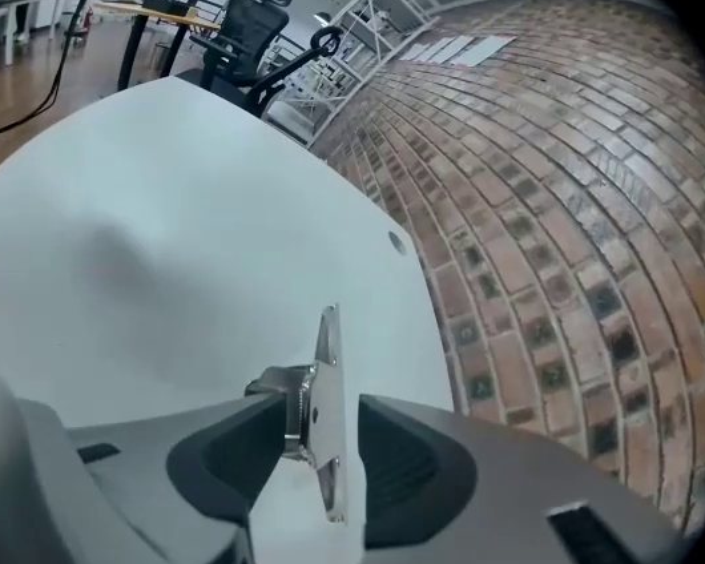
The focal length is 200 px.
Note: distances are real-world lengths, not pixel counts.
### How far are the spot at pixel (x=391, y=256) and the spot at pixel (x=213, y=318) from each other?
0.305 m.

### Check whether the distance from the camera to the spot at pixel (x=391, y=256) is below 0.54 m.
Yep.

### Is the spot at pixel (x=261, y=365) farther from the camera than the spot at pixel (x=290, y=170)?
Nope.

